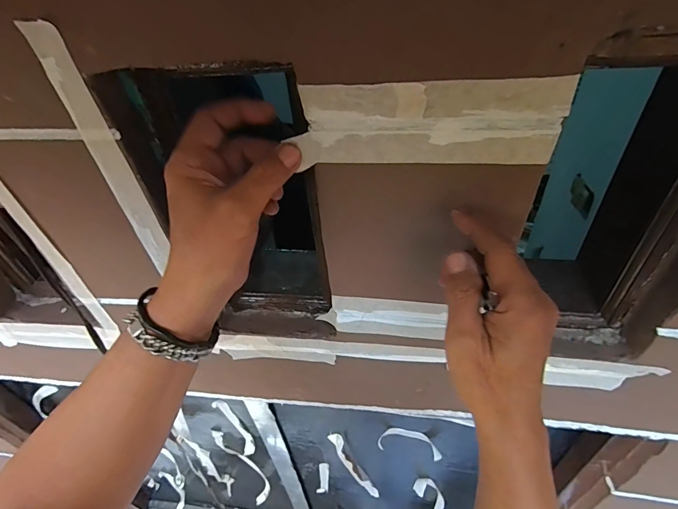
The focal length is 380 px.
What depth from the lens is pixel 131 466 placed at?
285mm

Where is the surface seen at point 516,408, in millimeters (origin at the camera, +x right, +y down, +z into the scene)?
(112, 97, 238)

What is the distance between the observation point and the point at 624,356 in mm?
388

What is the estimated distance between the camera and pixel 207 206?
0.795ft

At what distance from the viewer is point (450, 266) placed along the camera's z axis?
0.257 meters

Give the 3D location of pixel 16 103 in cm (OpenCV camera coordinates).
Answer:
(-23.4, -11.0, 27.5)

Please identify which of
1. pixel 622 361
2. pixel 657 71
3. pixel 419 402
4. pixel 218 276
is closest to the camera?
pixel 218 276

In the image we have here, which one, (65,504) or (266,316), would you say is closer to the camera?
(65,504)

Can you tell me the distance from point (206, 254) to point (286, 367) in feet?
1.133

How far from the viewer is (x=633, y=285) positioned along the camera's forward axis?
0.369m

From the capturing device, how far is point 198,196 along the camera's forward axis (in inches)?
9.60

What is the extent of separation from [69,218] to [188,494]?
1.231 m

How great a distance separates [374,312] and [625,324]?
26.3cm

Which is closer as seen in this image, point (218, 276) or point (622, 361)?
point (218, 276)

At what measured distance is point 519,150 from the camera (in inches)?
9.90

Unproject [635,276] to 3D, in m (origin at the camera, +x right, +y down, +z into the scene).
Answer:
(0.284, 0.022, 0.364)

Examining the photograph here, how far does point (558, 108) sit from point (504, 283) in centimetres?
11.0

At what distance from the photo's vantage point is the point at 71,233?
39.3cm

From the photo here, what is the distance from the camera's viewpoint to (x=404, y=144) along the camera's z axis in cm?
26.2

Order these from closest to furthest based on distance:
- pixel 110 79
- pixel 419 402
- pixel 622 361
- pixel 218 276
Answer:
1. pixel 218 276
2. pixel 110 79
3. pixel 622 361
4. pixel 419 402

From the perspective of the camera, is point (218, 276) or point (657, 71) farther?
point (657, 71)

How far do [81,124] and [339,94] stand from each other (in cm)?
19.5

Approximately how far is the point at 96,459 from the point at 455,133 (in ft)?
1.079
